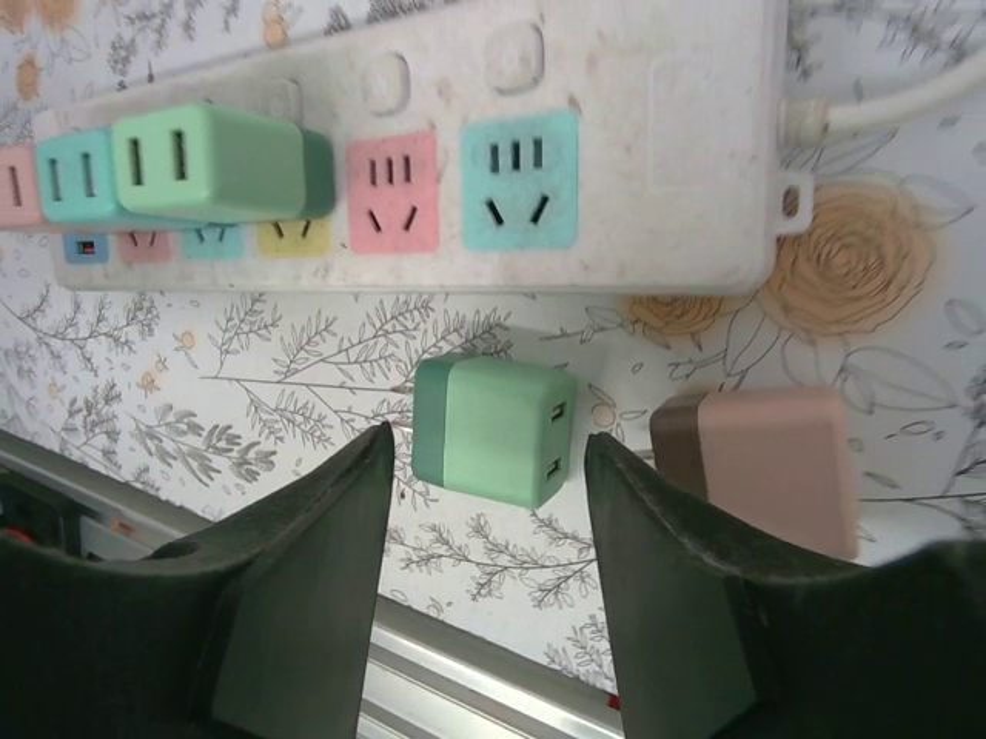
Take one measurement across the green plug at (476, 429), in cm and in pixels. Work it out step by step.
Real span ~ 4.9 cm
Opposite edges: (413, 424), (570, 438)
Span in pixels = sqrt((570 - 413)**2 + (438 - 424)**2) = 158 px
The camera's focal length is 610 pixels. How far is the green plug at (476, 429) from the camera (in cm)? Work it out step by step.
Depth = focal length * real span / span in pixels = 610 * 4.9 / 158 = 18.9 cm
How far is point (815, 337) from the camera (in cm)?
15.8
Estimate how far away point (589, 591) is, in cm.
20.2
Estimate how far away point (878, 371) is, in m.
0.152
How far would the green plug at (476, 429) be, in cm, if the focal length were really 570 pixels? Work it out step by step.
Depth = focal length * real span / span in pixels = 570 * 4.9 / 158 = 17.7 cm
